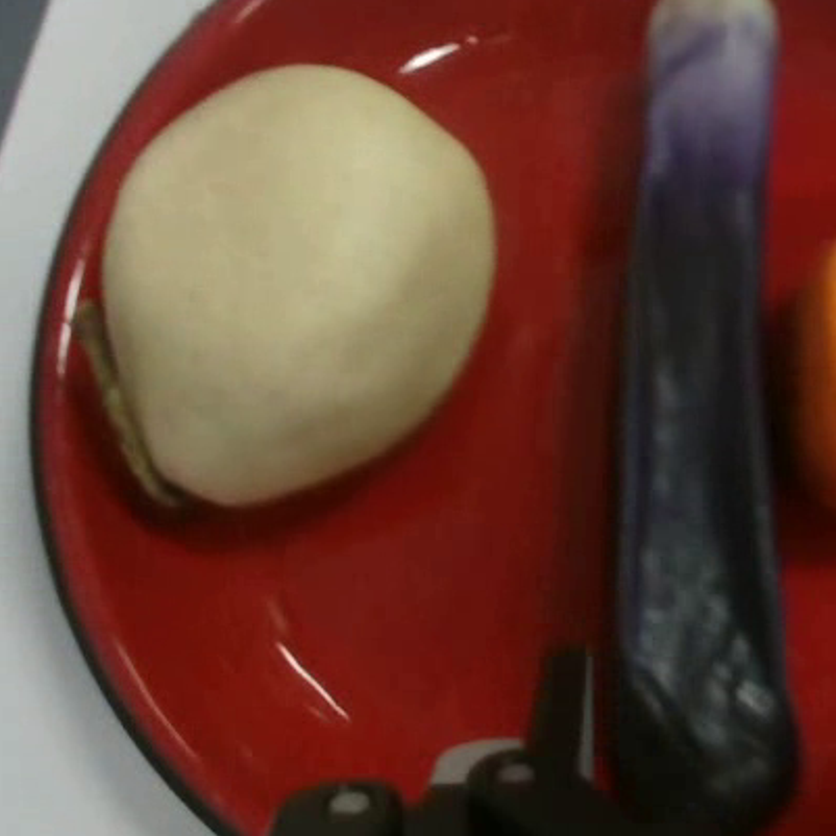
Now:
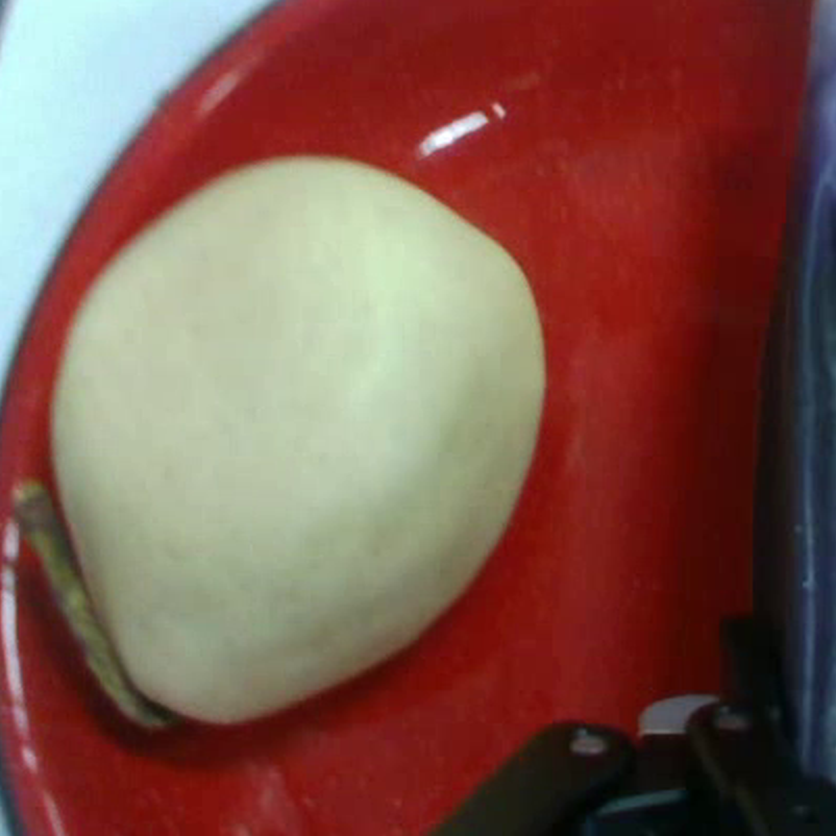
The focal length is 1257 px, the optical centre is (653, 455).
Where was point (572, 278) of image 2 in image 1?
[522, 182]
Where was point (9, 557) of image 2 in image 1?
[63, 362]
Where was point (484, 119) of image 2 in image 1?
[457, 47]
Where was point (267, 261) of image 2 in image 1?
[276, 141]
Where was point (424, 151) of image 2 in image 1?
[409, 68]
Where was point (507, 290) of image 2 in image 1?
[463, 179]
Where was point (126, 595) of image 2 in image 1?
[155, 390]
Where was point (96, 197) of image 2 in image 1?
[142, 87]
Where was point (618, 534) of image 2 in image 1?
[545, 388]
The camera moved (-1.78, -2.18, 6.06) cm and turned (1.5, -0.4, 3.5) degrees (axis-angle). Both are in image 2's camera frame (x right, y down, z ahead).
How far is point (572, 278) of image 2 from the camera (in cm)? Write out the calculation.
In image 1: (522, 182)
Lens distortion: small
Corrected for the turn = (522, 182) rotated by (-1.5, 0.4, -3.5) degrees = (516, 225)
Shift in x = 516 - 572 = -56 px
Pixels from centre = 516 - 653 = -137 px
Depth = (focal length * move right - pixels from centre * move ahead) / shift = (1257 * (-1.78) - (-137) * 6.06) / (-56) = (-2237.46 - (-830.22)) / (-56) = -1407.24 / (-56) = 25.1 cm
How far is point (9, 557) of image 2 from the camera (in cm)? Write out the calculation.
In image 1: (63, 362)
Lens distortion: small
Corrected for the turn = (63, 362) rotated by (-1.5, 0.4, -3.5) degrees = (71, 431)
Shift in y = 431 - 557 = -126 px
Pixels from centre = 431 - 455 = -24 px
Depth = (focal length * move down - pixels from centre * move ahead) / shift = (1257 * (-2.18) - (-24) * 6.06) / (-126) = (-2740.26 - (-145.44)) / (-126) = -2594.82 / (-126) = 20.6 cm
